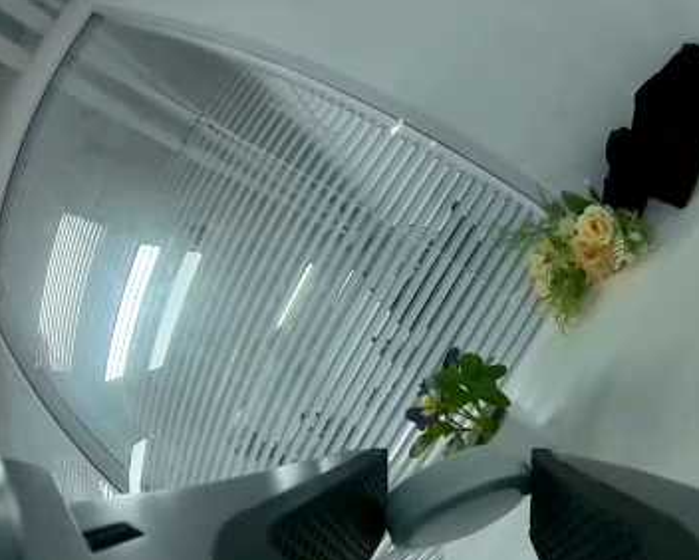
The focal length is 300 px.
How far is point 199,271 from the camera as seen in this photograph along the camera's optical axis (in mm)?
607

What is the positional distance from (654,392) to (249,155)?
69.7cm

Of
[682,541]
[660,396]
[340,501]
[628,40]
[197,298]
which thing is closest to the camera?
[682,541]

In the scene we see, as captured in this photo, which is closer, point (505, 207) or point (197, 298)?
point (505, 207)

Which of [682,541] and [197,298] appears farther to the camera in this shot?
[197,298]

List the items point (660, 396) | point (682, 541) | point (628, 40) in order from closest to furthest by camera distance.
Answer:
1. point (682, 541)
2. point (660, 396)
3. point (628, 40)

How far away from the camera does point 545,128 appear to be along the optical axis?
391 mm

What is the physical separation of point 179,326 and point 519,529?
666 millimetres

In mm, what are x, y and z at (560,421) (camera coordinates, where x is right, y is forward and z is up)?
(205, 232, -148)

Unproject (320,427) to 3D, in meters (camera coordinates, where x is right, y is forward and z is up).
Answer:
(-0.065, 0.542, -0.271)

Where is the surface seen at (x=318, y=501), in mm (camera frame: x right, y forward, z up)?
(-10, 61, -49)

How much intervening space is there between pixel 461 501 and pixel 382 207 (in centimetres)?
49.1

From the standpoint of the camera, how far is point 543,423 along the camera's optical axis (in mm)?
261

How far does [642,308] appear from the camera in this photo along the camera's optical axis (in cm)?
18.9

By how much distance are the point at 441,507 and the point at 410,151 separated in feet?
1.773

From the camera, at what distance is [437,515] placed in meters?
0.072

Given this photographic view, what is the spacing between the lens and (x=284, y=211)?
1.860 feet

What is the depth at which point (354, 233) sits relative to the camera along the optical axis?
533 millimetres

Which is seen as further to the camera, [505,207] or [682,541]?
[505,207]

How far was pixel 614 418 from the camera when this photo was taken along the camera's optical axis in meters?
0.163

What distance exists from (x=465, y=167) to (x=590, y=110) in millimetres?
246

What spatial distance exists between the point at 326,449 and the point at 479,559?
1.176 feet

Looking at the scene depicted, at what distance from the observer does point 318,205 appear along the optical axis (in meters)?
0.552
